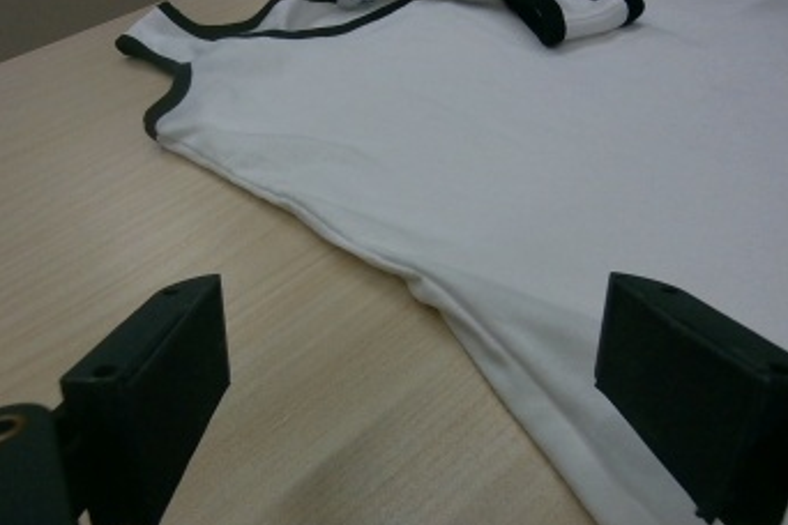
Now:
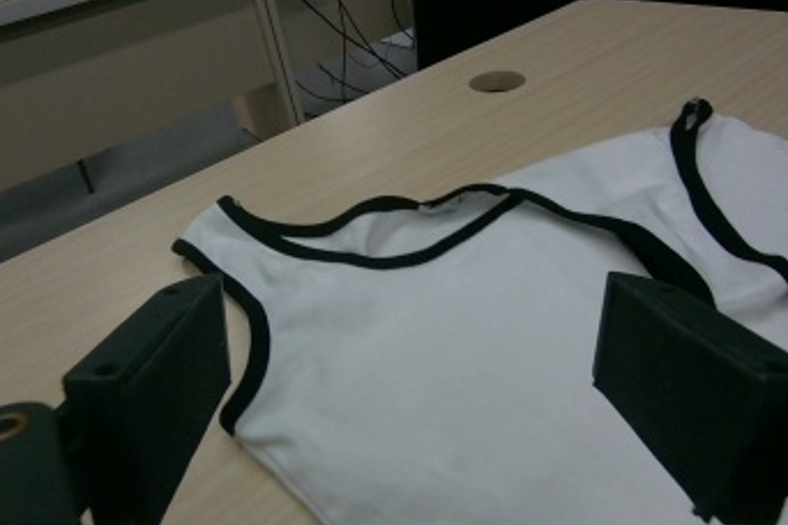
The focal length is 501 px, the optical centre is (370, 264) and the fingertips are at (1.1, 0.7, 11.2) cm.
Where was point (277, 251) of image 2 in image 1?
[209, 38]
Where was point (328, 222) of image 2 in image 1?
[255, 11]
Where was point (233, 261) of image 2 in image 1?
[170, 49]
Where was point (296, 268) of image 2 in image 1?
[223, 42]
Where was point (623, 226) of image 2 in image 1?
out of view
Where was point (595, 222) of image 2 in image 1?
out of view
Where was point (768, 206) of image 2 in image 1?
out of view
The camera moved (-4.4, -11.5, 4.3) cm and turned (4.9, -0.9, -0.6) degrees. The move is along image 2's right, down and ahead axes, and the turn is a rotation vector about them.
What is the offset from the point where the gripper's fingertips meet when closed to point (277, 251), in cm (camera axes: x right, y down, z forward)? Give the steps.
Match in image 1: (209, 38)
Lens distortion: small
With the camera's turn undone = (209, 38) rotated by (-4.9, 0.9, 0.6) degrees = (225, 87)
Disparity in y = 87 − 251 = -164 px
Pixels from centre = 87 − 264 = -177 px
Depth = (focal length × move down − pixels from centre × move ahead) / disparity = (501 × (-11.5) − (-177) × 4.3) / (-164) = (-5761.5 − (-761.1)) / (-164) = -5000.4 / (-164) = 30.5 cm
Right of the camera = (x − centre x) × depth / focal length = (277 − 370) × 30.5 / 501 = -5.7 cm
Down from the camera = (y − centre y) × depth / focal length = (251 − 264) × 30.5 / 501 = -0.8 cm
Offset = (right, down, depth) − fingertips = (-5.7, -0.8, 30.5) − (1.1, 0.7, 11.2) = (-6.8, -1.5, 19.3) cm
Between the fingers? no
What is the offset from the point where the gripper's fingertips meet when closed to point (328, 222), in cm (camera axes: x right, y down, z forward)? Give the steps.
Match in image 1: (255, 11)
Lens distortion: small
With the camera's turn undone = (255, 11) rotated by (-4.9, 0.9, 0.6) degrees = (270, 62)
Disparity in y = 62 − 222 = -160 px
Pixels from centre = 62 − 264 = -202 px
Depth = (focal length × move down − pixels from centre × move ahead) / disparity = (501 × (-11.5) − (-202) × 4.3) / (-160) = (-5761.5 − (-868.6)) / (-160) = -4892.9 / (-160) = 30.6 cm
Right of the camera = (x − centre x) × depth / focal length = (328 − 370) × 30.6 / 501 = -2.6 cm
Down from the camera = (y − centre y) × depth / focal length = (222 − 264) × 30.6 / 501 = -2.6 cm
Offset = (right, down, depth) − fingertips = (-2.6, -2.6, 30.6) − (1.1, 0.7, 11.2) = (-3.7, -3.3, 19.4) cm
Between the fingers? no
